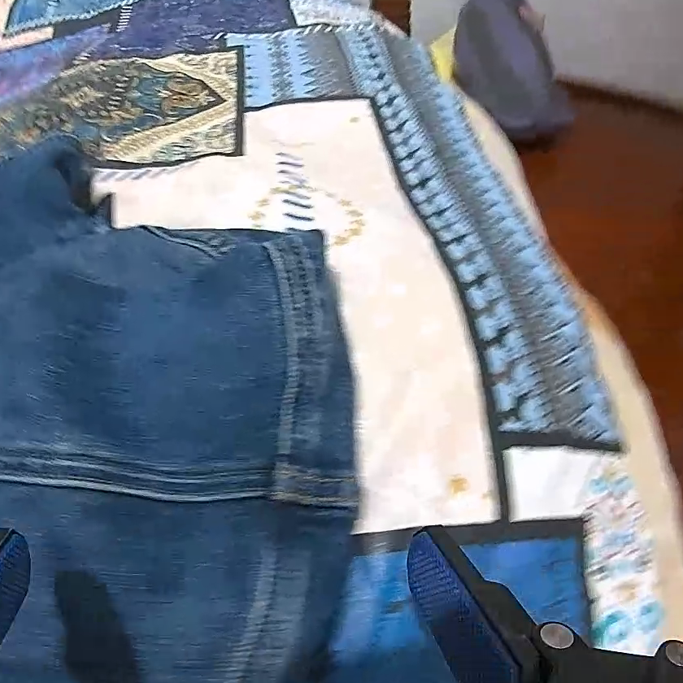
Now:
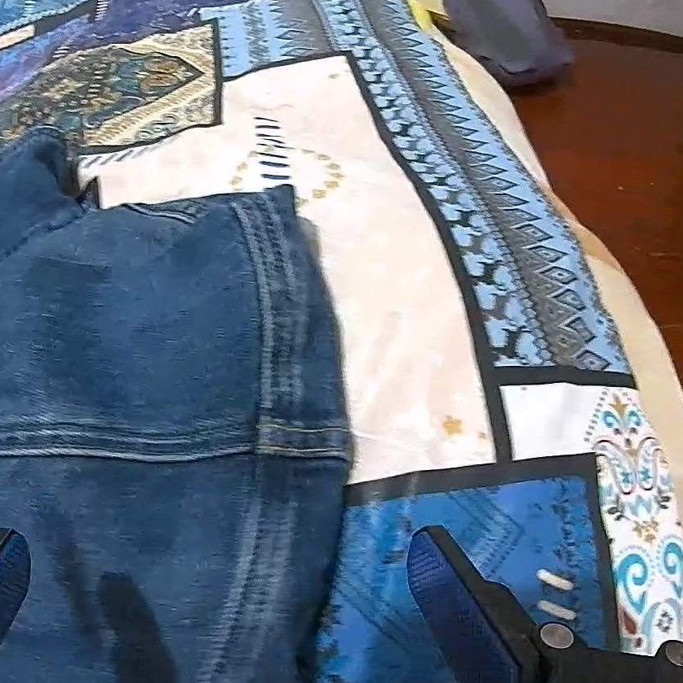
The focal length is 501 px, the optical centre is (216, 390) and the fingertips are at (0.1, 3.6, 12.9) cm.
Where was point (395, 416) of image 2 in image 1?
[404, 471]
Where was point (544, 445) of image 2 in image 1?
[540, 507]
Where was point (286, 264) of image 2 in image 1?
[315, 312]
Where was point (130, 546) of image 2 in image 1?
[139, 584]
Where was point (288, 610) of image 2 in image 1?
[297, 656]
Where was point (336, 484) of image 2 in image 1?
[344, 534]
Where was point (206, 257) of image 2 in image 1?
[230, 294]
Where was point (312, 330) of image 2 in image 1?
[332, 380]
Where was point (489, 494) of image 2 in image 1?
[487, 552]
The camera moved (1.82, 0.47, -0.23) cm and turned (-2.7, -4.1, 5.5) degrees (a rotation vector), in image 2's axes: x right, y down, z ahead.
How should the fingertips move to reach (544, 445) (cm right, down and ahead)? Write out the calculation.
In image 1: (540, 507)
Lens distortion: too large to triangulate
Estimated depth ≈ 14.3 cm
Right of the camera ≈ 11.1 cm
Down from the camera ≈ 1.9 cm
Offset = (right, down, depth) - fingertips = (11.1, 1.9, 14.3) - (0.1, 3.6, 12.9) = (11.0, -1.7, 1.4) cm
Between the fingers? no
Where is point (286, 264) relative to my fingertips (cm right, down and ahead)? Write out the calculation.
In image 1: (315, 312)
Lens distortion: small
Without the rotation = (315, 312) rotated by (2.7, 4.1, -5.5) degrees = (345, 275)
Parallax in x = 345 - 286 = 59 px
Pixels from centre = 345 - 216 = 129 px
Depth = (focal length * move right - pixels from centre * move ahead) / parallax = (501 * 1.82 - 129 * (-0.23)) / 59 = (911.82 - (-29.67)) / 59 = 941.49 / 59 = 16.0 cm
Right of the camera = (x - centre x) * depth / focal length = (286 - 216) * 16.0 / 501 = 2.2 cm
Down from the camera = (y - centre y) * depth / focal length = (264 - 390) * 16.0 / 501 = -4.0 cm
Offset = (right, down, depth) - fingertips = (2.2, -4.0, 16.0) - (0.1, 3.6, 12.9) = (2.1, -7.6, 3.1) cm
Between the fingers? no
